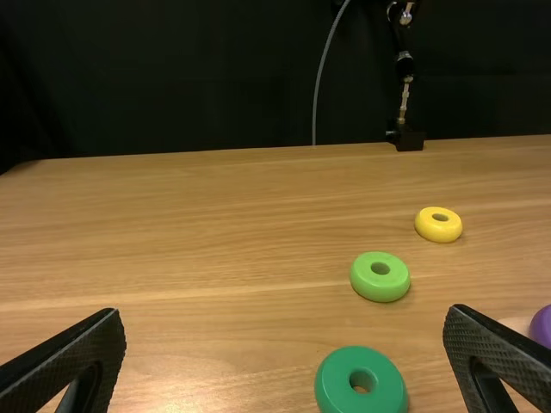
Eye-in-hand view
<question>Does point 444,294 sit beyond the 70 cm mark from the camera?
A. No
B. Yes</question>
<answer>A. No</answer>
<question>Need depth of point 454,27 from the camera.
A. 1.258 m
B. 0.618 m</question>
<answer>B. 0.618 m</answer>
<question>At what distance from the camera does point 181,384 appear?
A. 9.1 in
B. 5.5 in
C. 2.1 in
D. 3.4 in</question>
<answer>A. 9.1 in</answer>
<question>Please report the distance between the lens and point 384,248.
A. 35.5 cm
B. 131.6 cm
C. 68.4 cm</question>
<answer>A. 35.5 cm</answer>
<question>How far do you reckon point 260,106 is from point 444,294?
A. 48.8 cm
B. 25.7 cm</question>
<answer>A. 48.8 cm</answer>
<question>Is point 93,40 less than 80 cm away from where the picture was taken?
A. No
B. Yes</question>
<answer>B. Yes</answer>
